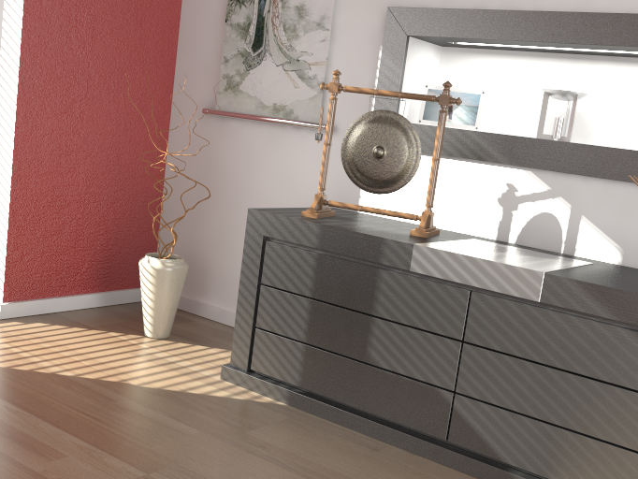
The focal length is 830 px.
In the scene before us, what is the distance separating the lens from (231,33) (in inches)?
139

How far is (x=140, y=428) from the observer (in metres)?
2.36

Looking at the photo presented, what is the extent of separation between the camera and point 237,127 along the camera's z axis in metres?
3.56

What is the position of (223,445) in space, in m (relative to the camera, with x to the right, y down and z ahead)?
(-0.27, 0.58, 2.31)

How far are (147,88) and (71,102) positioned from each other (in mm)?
405

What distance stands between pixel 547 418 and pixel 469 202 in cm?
95

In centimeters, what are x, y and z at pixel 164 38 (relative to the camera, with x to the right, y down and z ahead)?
(-69, -89, 368)

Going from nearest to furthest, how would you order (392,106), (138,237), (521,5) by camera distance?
(521,5) < (392,106) < (138,237)

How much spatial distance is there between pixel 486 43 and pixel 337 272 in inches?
40.7

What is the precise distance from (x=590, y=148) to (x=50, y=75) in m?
2.04

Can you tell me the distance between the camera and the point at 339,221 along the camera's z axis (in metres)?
2.77

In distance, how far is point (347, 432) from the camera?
8.32 feet

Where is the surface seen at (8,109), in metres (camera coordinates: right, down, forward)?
(-1.19, -0.50, 3.19)

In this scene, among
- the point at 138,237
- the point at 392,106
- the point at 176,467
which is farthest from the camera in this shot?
the point at 138,237

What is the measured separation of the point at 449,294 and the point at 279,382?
72 centimetres

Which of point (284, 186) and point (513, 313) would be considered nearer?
point (513, 313)

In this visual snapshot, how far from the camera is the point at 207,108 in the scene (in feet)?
11.9

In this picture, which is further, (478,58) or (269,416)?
(478,58)

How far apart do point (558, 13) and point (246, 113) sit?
135 cm

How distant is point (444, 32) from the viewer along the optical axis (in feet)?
9.67

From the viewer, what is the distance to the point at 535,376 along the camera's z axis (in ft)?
7.31

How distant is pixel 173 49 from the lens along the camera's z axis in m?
3.74

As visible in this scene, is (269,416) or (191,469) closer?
(191,469)
